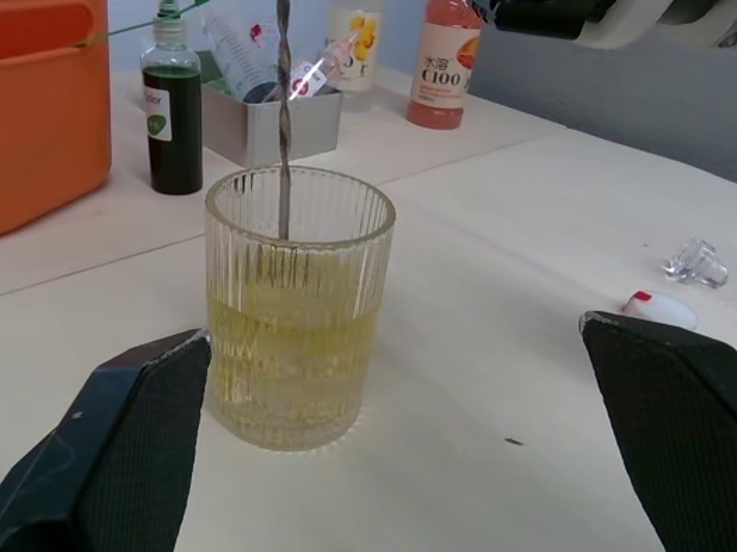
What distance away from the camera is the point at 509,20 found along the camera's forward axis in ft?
0.551

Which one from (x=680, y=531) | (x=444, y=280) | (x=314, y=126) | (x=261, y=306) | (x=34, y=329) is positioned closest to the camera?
(x=680, y=531)

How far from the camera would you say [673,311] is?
0.331 metres

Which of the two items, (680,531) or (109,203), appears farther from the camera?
(109,203)

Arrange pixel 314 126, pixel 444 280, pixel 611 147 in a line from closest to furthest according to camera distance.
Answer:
1. pixel 444 280
2. pixel 314 126
3. pixel 611 147

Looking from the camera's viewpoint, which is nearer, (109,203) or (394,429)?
(394,429)

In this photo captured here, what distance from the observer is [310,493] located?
0.204 meters

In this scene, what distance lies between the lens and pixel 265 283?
18.5 centimetres

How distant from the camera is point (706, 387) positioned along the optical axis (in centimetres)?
7.0

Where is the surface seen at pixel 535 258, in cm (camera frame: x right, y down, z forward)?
(11.6, -1.2, 39.1)

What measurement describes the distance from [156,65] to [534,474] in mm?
322

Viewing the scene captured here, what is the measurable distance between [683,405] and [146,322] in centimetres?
25.3

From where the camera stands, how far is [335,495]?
20.5 centimetres

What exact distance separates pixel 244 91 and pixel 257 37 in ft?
0.200

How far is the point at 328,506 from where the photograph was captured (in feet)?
0.657

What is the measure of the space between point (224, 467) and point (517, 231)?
291 mm

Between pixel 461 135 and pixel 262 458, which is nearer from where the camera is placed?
pixel 262 458

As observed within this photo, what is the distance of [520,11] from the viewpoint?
0.544 feet

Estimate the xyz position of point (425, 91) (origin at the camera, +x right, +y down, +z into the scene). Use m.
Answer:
(0.061, -0.199, 0.605)

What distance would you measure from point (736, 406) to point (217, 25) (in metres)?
0.542

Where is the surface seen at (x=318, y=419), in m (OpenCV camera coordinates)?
(-0.020, 0.057, 0.217)

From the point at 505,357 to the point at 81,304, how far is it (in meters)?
0.221

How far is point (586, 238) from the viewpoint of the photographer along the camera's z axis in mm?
429
